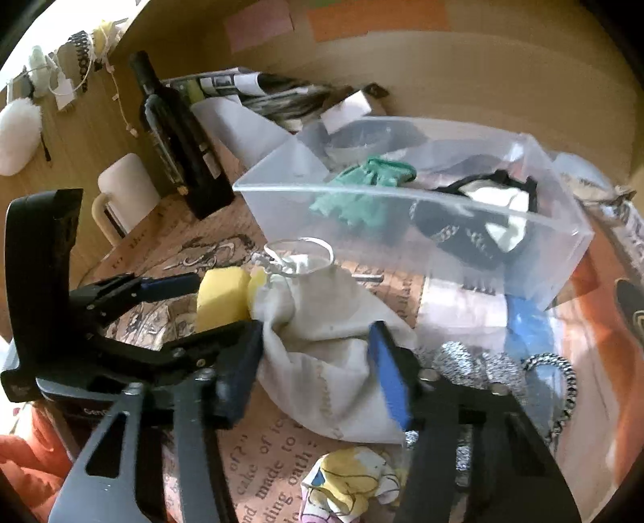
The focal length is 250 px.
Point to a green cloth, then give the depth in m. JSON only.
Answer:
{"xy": [357, 206], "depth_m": 0.150}

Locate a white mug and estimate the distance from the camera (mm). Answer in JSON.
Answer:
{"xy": [125, 193], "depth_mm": 276}

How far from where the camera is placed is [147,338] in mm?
179

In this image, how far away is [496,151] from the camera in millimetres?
194

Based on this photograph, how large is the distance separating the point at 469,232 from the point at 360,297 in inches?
2.99

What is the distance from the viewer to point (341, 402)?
10.2cm

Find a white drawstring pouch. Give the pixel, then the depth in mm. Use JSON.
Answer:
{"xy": [322, 350], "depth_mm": 117}

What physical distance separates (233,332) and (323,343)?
4.8 cm

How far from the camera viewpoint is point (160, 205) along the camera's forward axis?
1.090 feet

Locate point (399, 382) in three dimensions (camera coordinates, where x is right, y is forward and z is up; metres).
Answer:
(0.028, 0.075, -0.039)

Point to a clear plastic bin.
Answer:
[403,193]

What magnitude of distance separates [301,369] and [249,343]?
2.6 cm

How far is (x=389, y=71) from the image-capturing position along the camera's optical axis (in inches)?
10.37

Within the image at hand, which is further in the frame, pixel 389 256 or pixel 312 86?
pixel 312 86

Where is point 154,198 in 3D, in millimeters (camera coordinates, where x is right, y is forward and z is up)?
(-258, 324, 111)

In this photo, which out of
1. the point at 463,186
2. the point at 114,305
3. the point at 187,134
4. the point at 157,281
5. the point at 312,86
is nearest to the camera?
the point at 114,305

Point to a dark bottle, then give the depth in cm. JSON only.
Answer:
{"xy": [177, 137], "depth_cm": 26.2}

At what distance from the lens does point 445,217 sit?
4.92 inches

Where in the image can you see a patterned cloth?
[350,483]

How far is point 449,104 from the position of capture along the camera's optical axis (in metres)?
0.255

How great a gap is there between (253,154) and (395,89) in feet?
0.743

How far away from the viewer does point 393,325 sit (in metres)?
0.126

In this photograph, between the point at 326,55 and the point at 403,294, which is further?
the point at 326,55
